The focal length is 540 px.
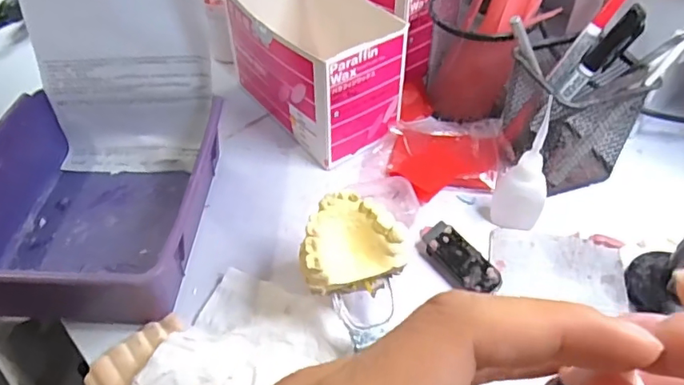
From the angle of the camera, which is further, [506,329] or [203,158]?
[203,158]

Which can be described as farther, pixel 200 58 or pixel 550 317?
pixel 200 58

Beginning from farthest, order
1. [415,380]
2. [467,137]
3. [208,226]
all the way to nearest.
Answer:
[467,137] > [208,226] > [415,380]

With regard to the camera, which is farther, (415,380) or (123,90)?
(123,90)

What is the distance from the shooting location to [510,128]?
443 millimetres

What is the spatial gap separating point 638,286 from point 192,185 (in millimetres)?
304

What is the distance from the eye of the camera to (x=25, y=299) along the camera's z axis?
1.061ft

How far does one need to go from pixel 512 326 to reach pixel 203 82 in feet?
1.183

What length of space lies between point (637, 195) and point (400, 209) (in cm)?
19.4

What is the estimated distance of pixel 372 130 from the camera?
0.454 m

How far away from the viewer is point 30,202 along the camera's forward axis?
415 millimetres

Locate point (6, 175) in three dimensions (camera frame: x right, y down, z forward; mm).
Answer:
(-248, -12, 394)

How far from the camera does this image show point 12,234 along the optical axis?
15.57 inches

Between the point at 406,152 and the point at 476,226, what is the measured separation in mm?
89

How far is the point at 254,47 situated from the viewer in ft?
1.508

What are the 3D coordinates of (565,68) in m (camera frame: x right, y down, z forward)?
(0.172, -0.096, 0.415)

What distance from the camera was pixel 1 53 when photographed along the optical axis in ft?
2.004

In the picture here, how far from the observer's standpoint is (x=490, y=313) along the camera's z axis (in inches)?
4.43

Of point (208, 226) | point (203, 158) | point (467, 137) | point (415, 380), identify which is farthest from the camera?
point (467, 137)

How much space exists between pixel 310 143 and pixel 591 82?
0.220m

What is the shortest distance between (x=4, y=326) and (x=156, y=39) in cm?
110.9

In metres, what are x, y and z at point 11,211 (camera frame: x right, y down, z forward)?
(-0.244, 0.014, 0.395)

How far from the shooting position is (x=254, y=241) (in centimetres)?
40.5
